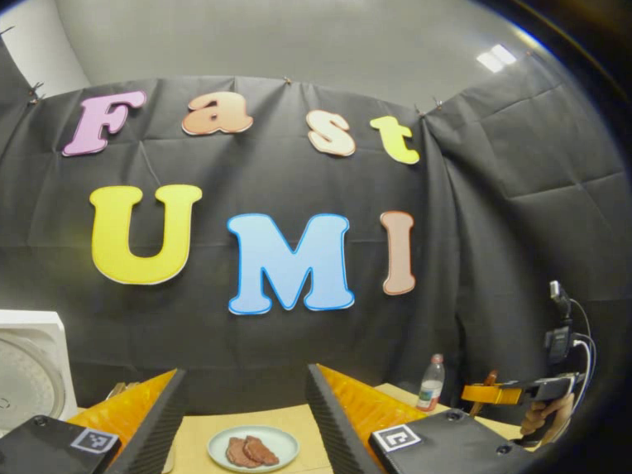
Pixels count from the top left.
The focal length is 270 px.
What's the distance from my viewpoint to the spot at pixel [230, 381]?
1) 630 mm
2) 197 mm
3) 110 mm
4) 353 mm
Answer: 1)
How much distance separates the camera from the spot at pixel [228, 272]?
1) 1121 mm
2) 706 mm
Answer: 2)
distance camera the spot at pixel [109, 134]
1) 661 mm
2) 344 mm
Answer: 1)
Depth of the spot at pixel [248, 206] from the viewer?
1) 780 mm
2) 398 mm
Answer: 1)
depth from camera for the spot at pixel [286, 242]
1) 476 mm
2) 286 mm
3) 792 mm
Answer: 3)
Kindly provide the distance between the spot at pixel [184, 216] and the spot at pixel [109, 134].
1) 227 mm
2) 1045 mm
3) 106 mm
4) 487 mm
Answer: 4)
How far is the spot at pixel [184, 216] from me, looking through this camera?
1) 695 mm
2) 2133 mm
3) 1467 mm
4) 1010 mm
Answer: 1)
